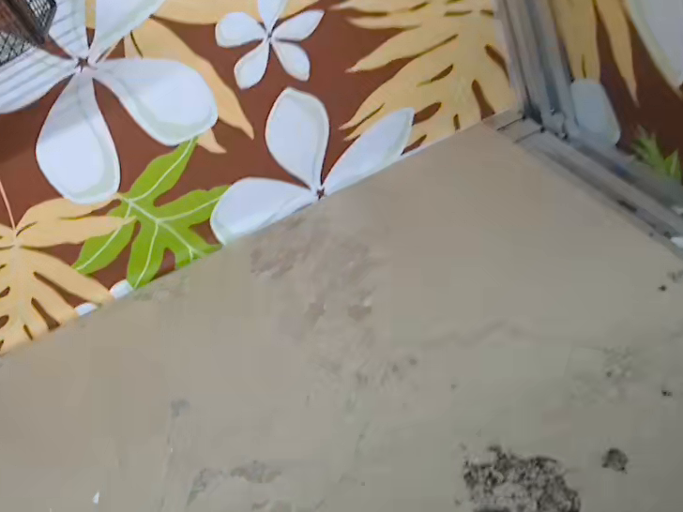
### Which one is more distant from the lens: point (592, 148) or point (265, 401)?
point (592, 148)

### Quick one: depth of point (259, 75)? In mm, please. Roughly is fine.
604

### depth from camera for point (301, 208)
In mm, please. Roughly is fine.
664

